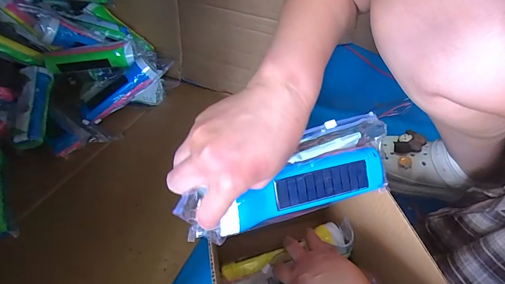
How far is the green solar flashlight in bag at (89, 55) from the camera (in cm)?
61.4
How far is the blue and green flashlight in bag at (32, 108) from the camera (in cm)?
53.8
